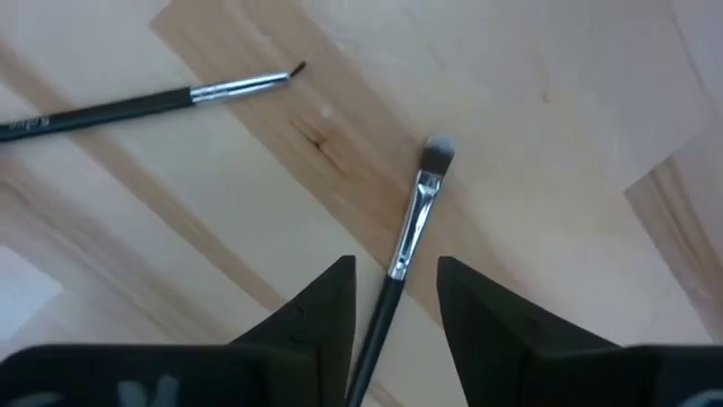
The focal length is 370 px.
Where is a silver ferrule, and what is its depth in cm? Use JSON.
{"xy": [427, 185], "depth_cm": 12.5}
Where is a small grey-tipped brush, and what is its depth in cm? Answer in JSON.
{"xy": [437, 154], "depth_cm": 12.3}
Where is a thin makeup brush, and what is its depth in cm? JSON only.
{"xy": [182, 97], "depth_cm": 10.7}
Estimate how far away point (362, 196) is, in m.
0.125
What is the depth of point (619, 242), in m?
0.142
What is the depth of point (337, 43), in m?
0.109
